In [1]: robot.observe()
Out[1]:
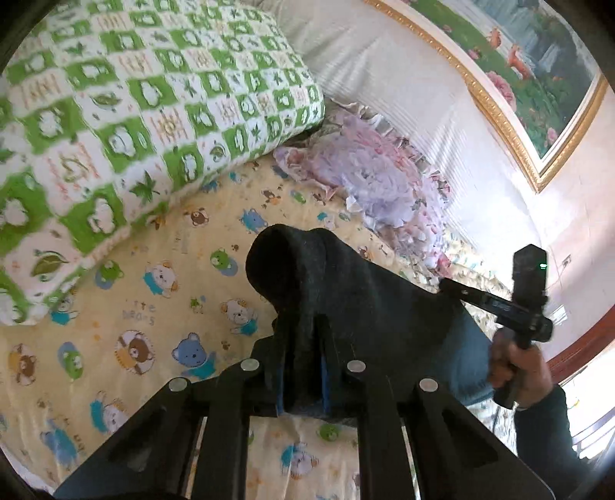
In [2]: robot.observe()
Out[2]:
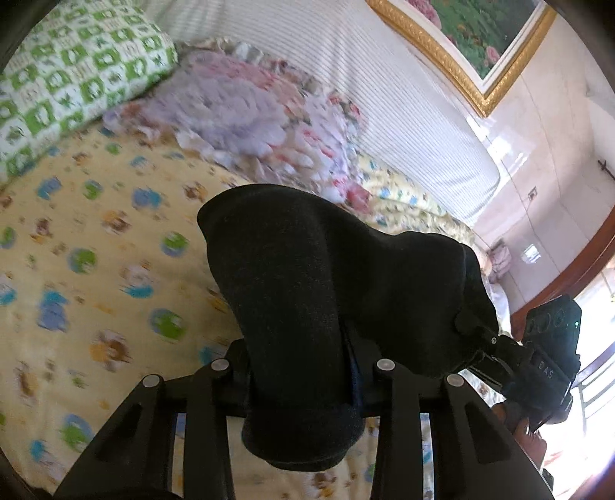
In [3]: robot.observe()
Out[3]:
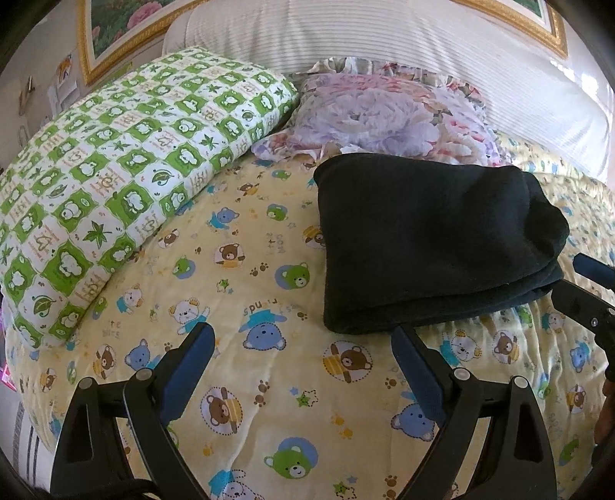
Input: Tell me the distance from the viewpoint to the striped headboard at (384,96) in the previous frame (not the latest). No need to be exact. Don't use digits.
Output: Seventeen inches.
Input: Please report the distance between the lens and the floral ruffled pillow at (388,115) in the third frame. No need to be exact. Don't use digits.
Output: Eleven inches.
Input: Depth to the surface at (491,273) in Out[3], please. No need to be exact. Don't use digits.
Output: Five inches.
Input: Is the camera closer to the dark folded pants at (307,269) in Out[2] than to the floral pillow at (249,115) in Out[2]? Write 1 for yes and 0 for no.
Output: 1
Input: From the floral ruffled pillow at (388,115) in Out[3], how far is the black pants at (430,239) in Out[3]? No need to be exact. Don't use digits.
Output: Ten inches.
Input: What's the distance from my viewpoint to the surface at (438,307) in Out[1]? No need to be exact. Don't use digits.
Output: Nine inches.
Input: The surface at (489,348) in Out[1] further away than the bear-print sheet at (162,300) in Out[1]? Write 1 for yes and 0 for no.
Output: 1
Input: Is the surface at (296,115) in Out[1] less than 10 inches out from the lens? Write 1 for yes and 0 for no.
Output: 0
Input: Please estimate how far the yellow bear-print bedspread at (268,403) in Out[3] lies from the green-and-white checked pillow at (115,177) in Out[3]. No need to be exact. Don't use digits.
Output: Ten inches.
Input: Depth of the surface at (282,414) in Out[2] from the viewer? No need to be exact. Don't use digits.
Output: Three inches.
